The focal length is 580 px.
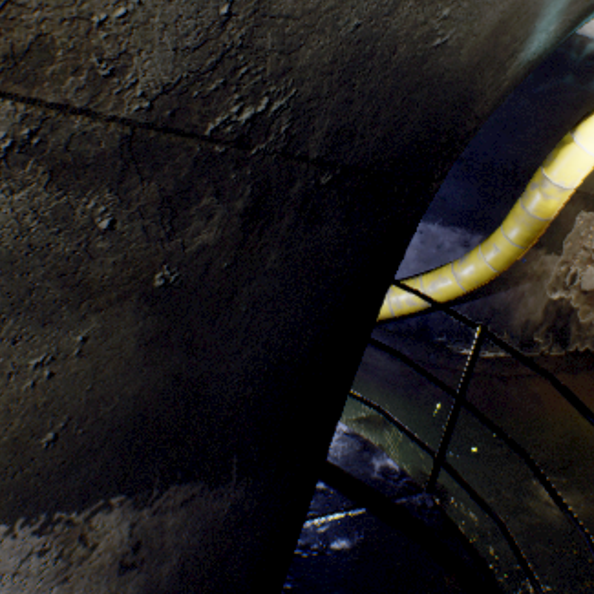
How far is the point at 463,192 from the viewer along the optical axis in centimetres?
728

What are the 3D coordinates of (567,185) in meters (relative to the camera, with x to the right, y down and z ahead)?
(2.76, -1.12, 5.53)

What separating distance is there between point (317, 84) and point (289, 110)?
3.1 inches

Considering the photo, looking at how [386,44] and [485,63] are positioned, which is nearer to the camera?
[386,44]

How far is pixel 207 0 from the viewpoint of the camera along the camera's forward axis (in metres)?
0.96

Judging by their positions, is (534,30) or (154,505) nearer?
(534,30)

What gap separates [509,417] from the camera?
25.2ft

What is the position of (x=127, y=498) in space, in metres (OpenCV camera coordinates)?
(-0.39, 0.45, 1.59)

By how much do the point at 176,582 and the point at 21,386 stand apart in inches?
33.6

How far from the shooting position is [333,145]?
4.41ft

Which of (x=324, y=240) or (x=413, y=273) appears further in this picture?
(x=413, y=273)

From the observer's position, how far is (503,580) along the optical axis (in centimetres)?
503

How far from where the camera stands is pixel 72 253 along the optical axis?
1.19 m

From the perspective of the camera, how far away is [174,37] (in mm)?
991

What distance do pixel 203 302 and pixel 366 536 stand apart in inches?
112

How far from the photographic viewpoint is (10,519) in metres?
1.44

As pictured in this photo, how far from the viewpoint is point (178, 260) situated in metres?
1.31

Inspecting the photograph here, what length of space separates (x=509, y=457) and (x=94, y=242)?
22.2 feet

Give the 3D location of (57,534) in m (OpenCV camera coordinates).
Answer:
(-0.51, 0.50, 1.53)

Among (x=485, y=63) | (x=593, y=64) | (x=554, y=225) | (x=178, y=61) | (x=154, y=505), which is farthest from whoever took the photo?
(x=554, y=225)

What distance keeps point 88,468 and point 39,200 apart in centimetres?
66

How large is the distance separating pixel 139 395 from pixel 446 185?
648cm

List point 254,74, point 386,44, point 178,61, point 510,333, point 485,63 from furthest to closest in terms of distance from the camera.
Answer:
point 510,333, point 485,63, point 386,44, point 254,74, point 178,61
